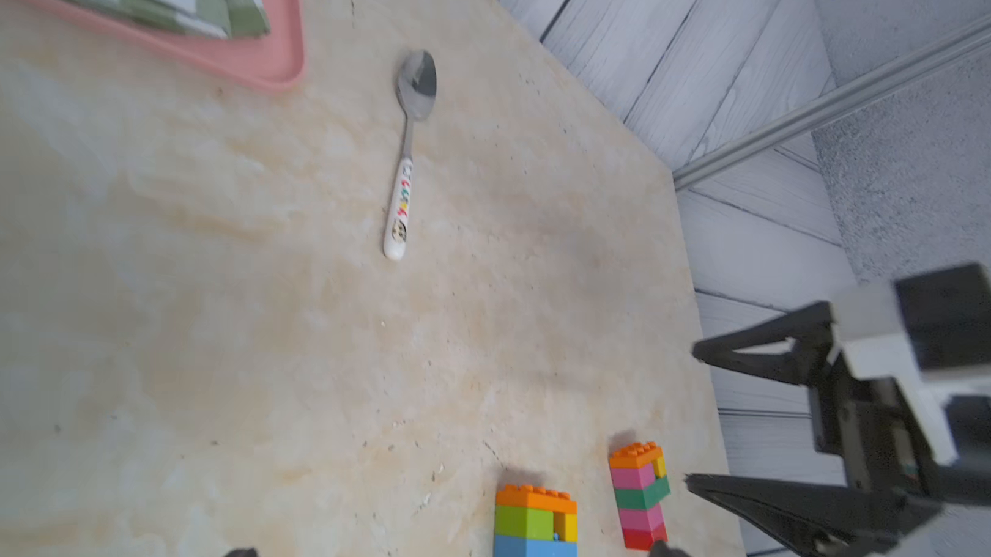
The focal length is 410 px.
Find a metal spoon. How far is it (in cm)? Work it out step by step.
Position in the image: (404, 156)
Endpoints: (403, 257), (418, 49)
Span in pixels = √((418 − 403)² + (257 − 49)²) = 209 px
True span ≈ 17.1 cm
Distance from the camera = focal length × true span ÷ span in pixels = 410 × 17.1 ÷ 209 = 33.5 cm
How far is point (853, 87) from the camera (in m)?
0.630
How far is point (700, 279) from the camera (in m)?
0.755
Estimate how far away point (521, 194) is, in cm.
43.4
